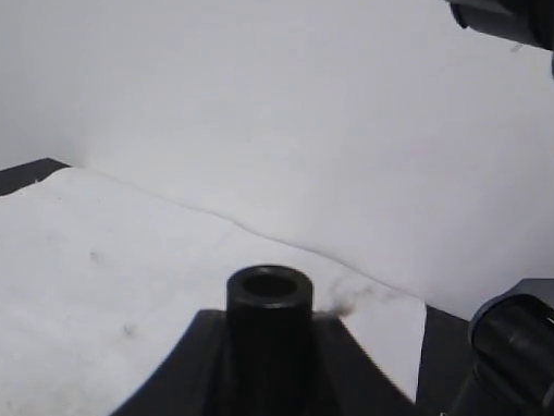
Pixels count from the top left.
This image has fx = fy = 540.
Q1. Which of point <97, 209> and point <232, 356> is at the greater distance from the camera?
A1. Point <97, 209>

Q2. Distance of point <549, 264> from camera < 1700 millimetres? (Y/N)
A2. Y

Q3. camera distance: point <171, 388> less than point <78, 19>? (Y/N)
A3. Y

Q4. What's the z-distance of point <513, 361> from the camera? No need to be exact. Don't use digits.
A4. Four hundred twenty millimetres

